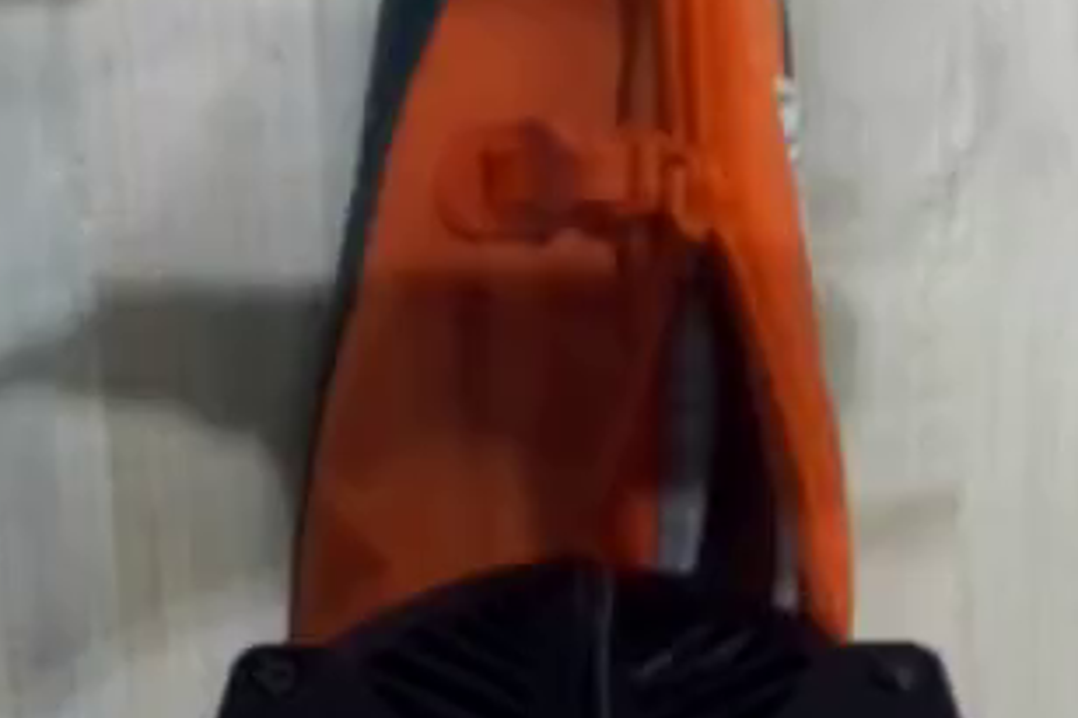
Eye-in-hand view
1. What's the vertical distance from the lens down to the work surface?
It's 269 mm up.
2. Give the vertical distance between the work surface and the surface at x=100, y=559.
Its height is 0 mm.
